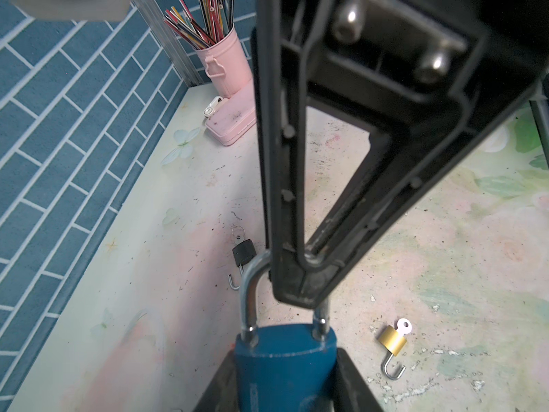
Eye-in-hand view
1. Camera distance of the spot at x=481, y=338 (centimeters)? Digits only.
20.6
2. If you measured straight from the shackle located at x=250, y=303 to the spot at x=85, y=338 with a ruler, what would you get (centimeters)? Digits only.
45.8
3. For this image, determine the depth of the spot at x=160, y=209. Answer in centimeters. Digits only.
47.2
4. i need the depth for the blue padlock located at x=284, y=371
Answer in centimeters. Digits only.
7.4
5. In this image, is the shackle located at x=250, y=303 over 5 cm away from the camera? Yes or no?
yes
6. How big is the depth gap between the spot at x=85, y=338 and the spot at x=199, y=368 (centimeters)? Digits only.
9.0
